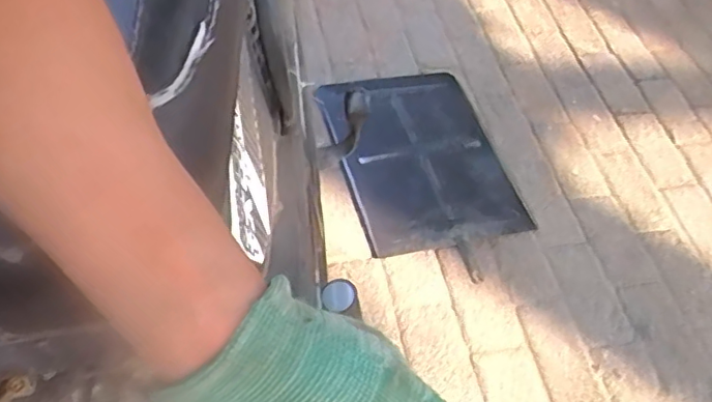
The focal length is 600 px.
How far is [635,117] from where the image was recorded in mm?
1254

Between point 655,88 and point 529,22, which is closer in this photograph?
point 655,88

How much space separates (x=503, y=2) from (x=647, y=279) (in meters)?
0.798

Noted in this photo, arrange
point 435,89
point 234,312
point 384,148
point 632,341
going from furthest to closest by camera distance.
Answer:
point 435,89 > point 384,148 > point 632,341 > point 234,312

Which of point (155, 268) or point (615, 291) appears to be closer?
point (155, 268)

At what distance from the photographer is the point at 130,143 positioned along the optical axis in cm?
25.4

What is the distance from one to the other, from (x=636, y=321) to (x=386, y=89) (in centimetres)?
66.4

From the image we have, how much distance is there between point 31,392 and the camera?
0.538 metres

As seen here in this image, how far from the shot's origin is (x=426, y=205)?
3.639 feet

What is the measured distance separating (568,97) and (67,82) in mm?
1211

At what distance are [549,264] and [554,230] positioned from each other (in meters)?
0.080

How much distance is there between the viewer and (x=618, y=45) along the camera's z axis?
1391 millimetres

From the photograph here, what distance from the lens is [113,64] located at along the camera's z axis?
0.272m

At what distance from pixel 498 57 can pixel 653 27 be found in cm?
40.6

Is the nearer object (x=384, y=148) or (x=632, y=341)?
(x=632, y=341)

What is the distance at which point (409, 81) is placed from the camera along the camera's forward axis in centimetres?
133.6

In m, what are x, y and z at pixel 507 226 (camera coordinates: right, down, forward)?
(0.276, 0.046, 1.097)

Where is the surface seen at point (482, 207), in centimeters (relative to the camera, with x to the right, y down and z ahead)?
(23.8, 1.3, 113.1)

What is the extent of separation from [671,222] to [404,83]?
1.970 feet

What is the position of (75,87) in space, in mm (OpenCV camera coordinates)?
(-118, -48, 252)

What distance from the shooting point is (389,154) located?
1162mm

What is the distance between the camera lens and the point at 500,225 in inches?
43.17

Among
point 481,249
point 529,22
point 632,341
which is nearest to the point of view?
point 632,341
